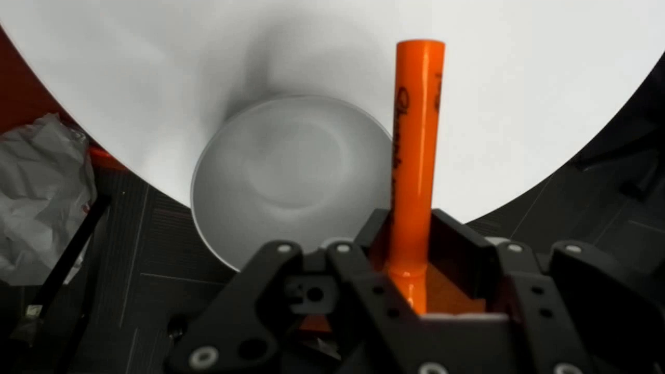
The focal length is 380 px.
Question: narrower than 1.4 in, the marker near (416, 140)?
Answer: Yes

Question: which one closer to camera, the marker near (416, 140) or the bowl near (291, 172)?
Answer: The marker

